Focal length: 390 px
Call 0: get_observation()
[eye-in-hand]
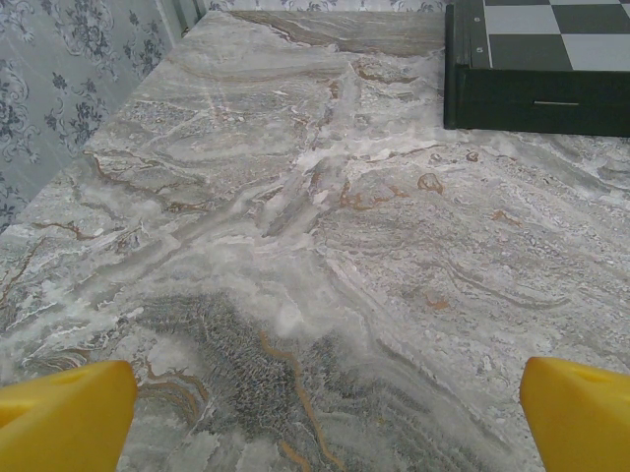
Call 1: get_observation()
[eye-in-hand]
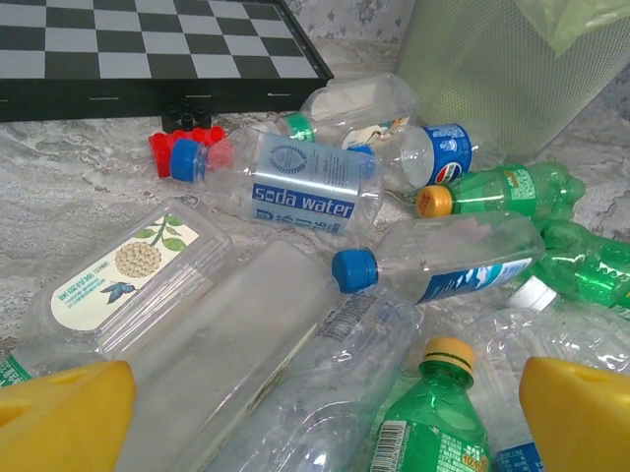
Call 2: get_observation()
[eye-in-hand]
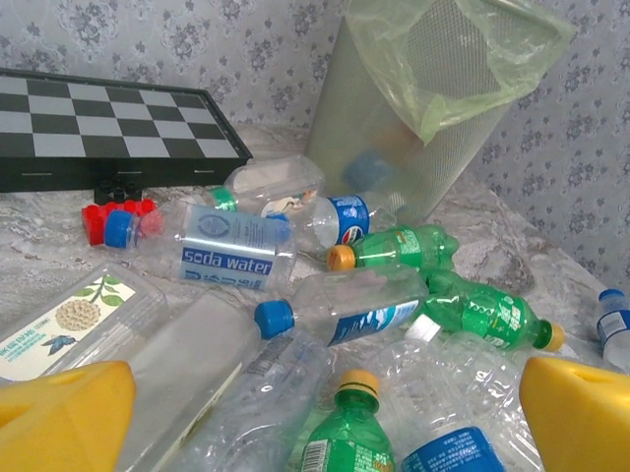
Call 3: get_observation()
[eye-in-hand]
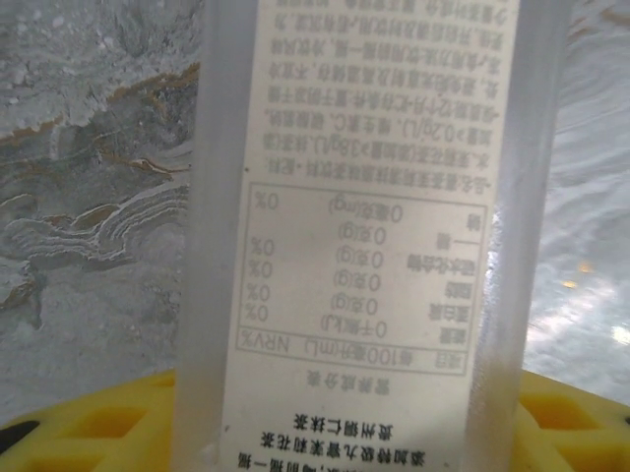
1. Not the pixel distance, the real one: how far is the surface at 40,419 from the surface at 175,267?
70 mm
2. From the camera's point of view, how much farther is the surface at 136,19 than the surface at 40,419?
68 mm
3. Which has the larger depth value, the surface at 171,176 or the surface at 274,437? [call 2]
the surface at 171,176
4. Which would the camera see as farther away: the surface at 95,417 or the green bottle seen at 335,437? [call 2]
the green bottle seen at 335,437
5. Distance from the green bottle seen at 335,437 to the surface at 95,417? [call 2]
182 mm
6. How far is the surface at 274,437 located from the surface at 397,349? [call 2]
135 mm
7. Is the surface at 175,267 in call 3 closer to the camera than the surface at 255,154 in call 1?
yep
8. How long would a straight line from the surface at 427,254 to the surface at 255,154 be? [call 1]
141 mm
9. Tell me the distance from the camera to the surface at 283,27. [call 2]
588 mm
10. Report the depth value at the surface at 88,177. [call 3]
132 mm
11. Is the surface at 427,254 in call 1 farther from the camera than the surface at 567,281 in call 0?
yep
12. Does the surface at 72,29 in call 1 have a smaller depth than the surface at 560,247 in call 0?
nope
